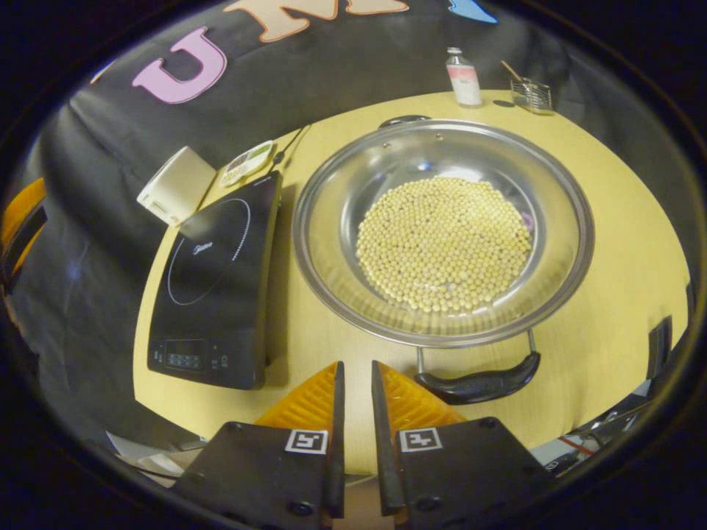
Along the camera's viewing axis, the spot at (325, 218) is 10.1 in out.
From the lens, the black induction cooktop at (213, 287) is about 10.5 in away.
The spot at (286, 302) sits 11.3 in from the camera.
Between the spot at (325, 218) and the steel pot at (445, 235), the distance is 5.3 in.
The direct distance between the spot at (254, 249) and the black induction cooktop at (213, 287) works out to 3.2 in.
